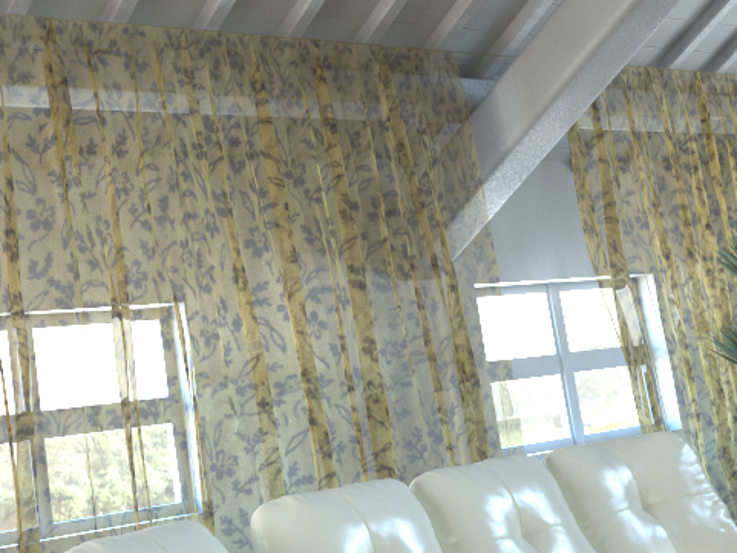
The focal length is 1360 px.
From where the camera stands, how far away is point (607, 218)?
673 inches

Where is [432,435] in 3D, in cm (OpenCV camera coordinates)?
(51, 126, 1095)

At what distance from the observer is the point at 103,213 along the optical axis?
9771mm

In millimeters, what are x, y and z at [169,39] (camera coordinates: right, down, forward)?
(-1527, -1819, 10276)

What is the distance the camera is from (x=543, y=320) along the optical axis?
306 inches

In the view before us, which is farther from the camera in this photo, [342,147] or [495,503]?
[342,147]

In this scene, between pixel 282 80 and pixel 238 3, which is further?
pixel 282 80

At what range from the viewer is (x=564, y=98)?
6115mm

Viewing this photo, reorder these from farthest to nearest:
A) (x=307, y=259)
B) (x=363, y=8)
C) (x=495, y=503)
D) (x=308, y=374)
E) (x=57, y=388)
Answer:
(x=308, y=374) > (x=307, y=259) > (x=57, y=388) > (x=363, y=8) > (x=495, y=503)

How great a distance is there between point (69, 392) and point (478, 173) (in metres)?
3.75

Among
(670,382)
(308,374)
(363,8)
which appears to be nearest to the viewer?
(363,8)

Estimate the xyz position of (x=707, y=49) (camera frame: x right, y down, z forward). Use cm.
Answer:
(187, -126, 753)

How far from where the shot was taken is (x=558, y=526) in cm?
339

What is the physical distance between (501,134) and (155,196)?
4.78 meters

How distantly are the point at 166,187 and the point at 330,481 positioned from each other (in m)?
4.06

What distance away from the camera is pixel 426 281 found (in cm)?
1111

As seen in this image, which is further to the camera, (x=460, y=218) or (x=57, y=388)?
(x=460, y=218)

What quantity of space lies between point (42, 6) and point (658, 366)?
8.73 meters

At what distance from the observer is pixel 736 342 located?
5.71 meters

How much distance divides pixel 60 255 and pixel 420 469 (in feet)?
10.7

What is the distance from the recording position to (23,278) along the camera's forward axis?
10021 mm

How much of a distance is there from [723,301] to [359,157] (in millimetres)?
8331

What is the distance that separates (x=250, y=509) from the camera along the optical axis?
9840 mm
